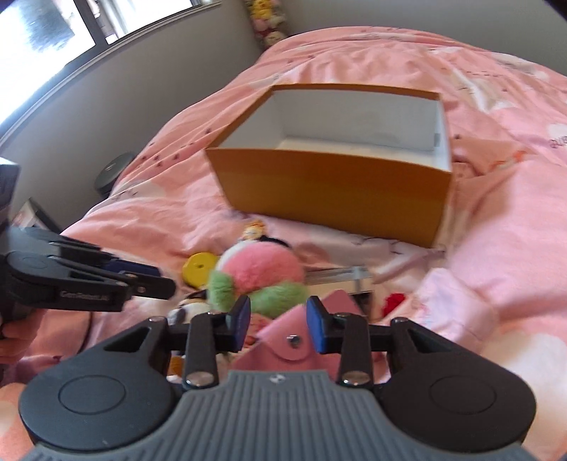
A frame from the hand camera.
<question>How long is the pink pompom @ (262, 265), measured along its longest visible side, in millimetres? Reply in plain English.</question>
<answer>Around 68 millimetres, longest side.</answer>
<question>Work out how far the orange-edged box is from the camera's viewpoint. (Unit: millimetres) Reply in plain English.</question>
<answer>The camera is 249 millimetres from the orange-edged box.</answer>
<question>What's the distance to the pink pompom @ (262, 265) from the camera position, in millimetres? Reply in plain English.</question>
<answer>231 millimetres or so.</answer>
